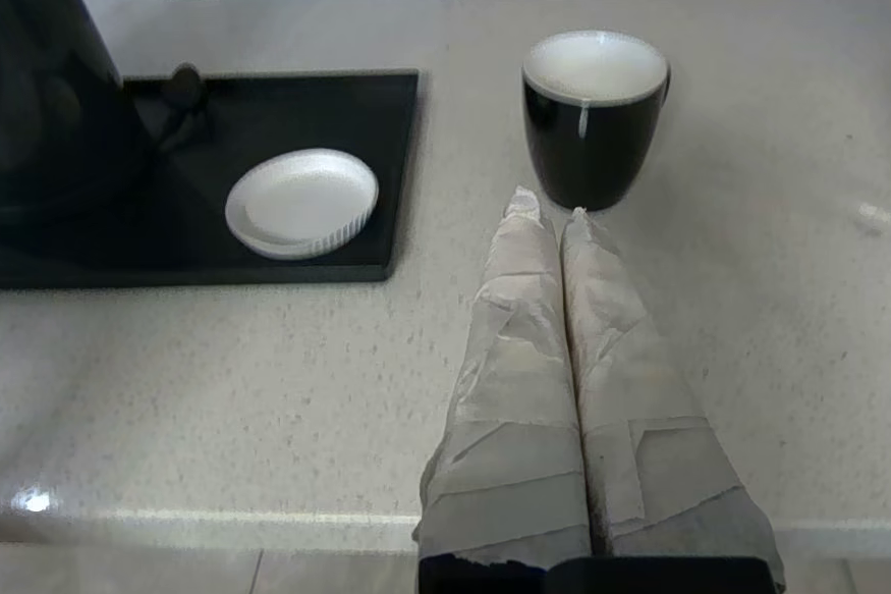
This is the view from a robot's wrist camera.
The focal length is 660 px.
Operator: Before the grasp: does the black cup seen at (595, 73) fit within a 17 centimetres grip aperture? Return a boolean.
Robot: True
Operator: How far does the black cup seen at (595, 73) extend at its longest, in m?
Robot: 0.112
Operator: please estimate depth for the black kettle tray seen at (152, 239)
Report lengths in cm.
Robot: 41.0
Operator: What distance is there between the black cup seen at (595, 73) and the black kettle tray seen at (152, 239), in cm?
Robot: 29.9
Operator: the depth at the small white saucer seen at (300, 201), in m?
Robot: 0.430
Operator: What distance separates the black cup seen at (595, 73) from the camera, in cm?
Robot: 41.8
